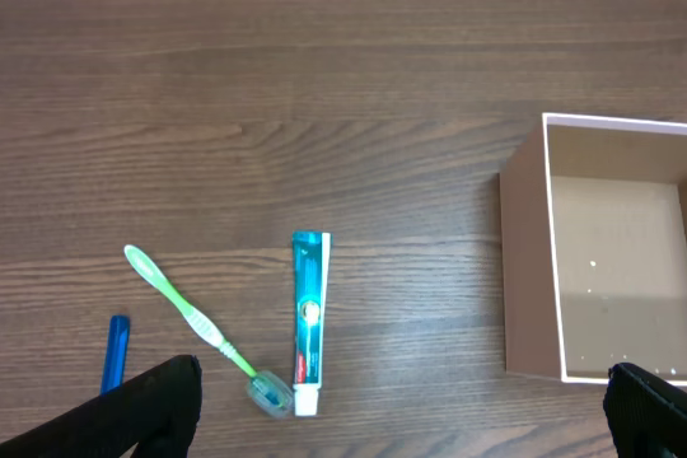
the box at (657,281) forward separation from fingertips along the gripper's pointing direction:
25.0 cm
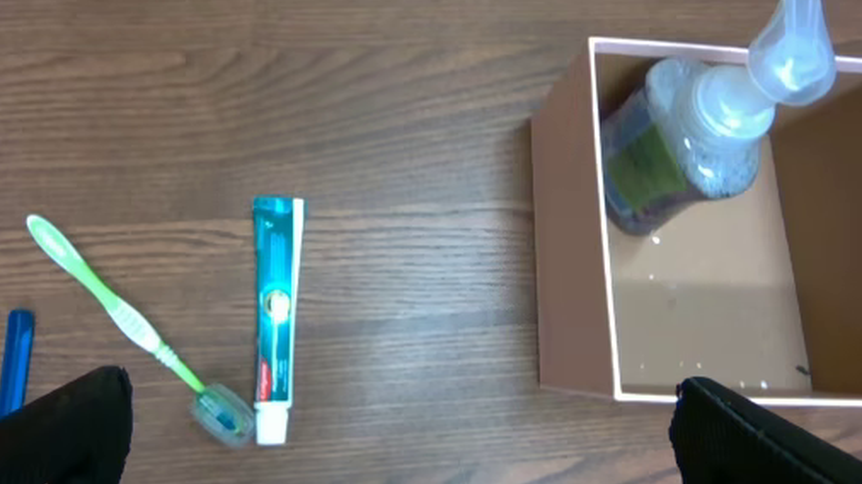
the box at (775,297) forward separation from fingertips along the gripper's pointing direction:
23.7 cm
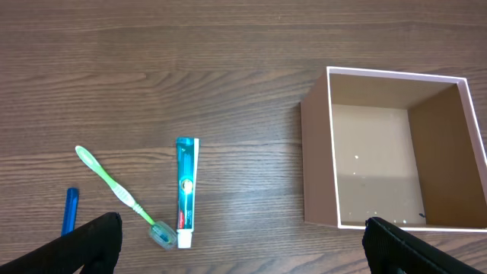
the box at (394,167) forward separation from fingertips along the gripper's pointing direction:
25.1 cm
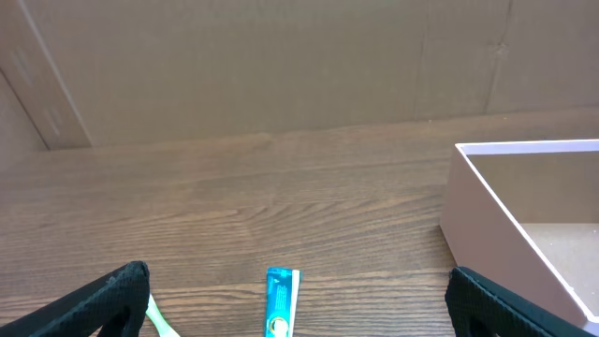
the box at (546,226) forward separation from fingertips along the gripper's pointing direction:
19.9 cm
